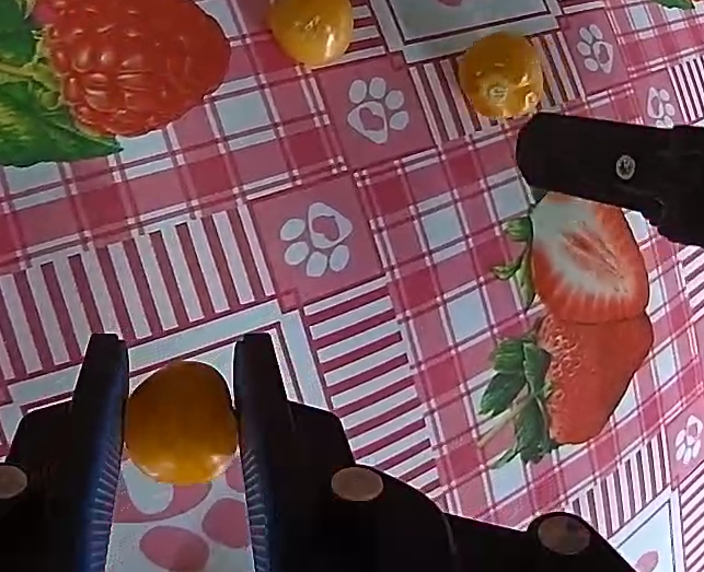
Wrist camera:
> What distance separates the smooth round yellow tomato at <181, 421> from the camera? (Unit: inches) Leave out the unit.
4.4
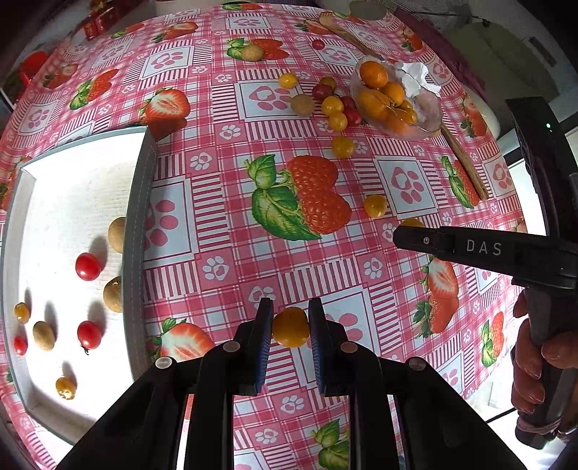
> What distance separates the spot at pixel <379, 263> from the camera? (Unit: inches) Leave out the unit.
7.5
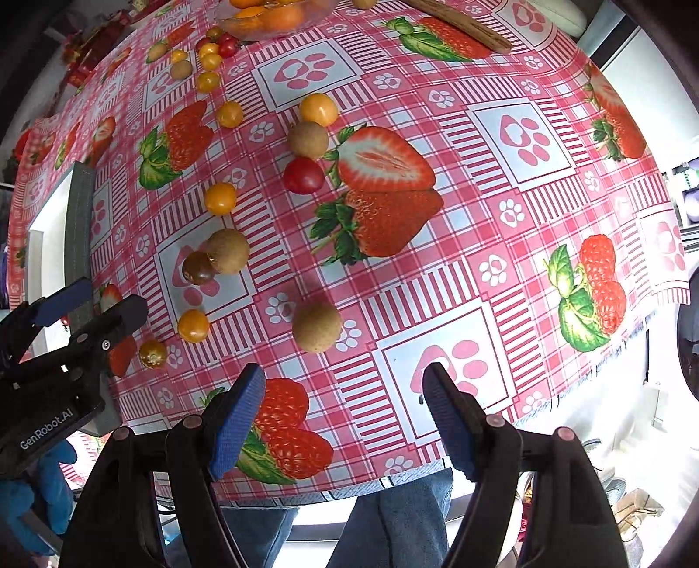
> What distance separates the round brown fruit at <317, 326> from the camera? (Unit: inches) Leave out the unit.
5.4
